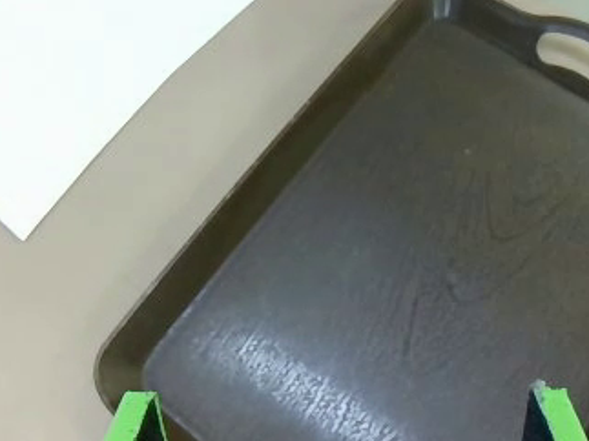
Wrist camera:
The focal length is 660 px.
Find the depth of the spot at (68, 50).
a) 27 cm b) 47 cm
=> b
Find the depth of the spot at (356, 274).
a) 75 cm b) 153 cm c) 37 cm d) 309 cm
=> c
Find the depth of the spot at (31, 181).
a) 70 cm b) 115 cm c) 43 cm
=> c
